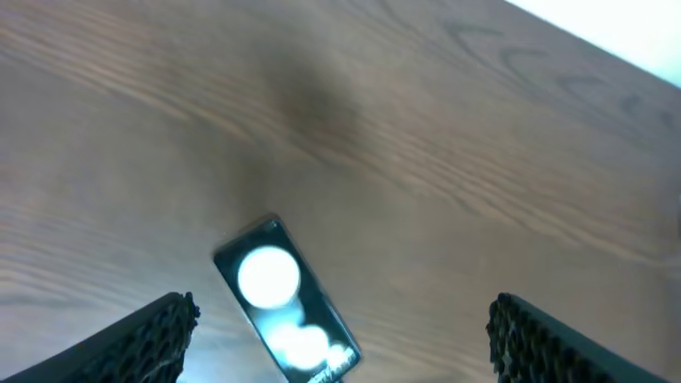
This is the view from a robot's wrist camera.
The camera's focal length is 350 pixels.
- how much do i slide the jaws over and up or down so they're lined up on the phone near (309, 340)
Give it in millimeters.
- 32mm to the left; 197mm down
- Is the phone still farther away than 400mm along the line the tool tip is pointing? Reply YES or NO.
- NO
